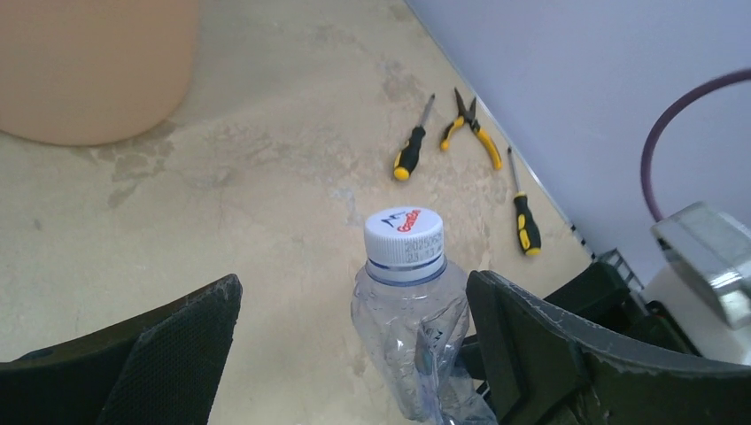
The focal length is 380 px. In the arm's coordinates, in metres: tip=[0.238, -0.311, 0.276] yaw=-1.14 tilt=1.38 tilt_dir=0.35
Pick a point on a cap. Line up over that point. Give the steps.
Cap: at (405, 227)
Where the gripper would land: (258, 368)
Offset right in the picture ≈ 0.015 m
Offset up in the picture ≈ 0.020 m
Picture right, in the arm's axes = (cos(yaw), sin(yaw)) = (cos(-1.14), sin(-1.14)) = (0.418, -0.909)
Picture up, in the arm's axes = (-sin(yaw), cos(yaw)) = (0.909, 0.418)
Move = offset right · picture right + offset up · picture up = 0.015 · (0.418, -0.909) + 0.020 · (0.909, 0.418) = (0.024, -0.005) m
Target = tip + move = (0.238, -0.311) + (0.024, -0.005) = (0.262, -0.316) m
Distance to move = √(0.024² + (-0.005)²) = 0.025 m
Lined up already (within 0.02 m)? 0.025 ≥ 0.02, so no
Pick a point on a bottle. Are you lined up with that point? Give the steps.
Bottle: at (410, 283)
Where the gripper would land: (258, 368)
Offset right in the picture ≈ 0.021 m
Offset up in the picture ≈ 0.001 m
Picture right, in the arm's axes = (cos(yaw), sin(yaw)) = (cos(-1.14), sin(-1.14)) = (0.418, -0.909)
Picture up, in the arm's axes = (-sin(yaw), cos(yaw)) = (0.909, 0.418)
Move = offset right · picture right + offset up · picture up = 0.021 · (0.418, -0.909) + 0.001 · (0.909, 0.418) = (0.010, -0.019) m
Target = tip + move = (0.238, -0.311) + (0.010, -0.019) = (0.248, -0.330) m
Distance to move = √(0.010² + (-0.019)²) = 0.021 m
Lined up (within 0.02 m)? 0.021 ≥ 0.02, so no
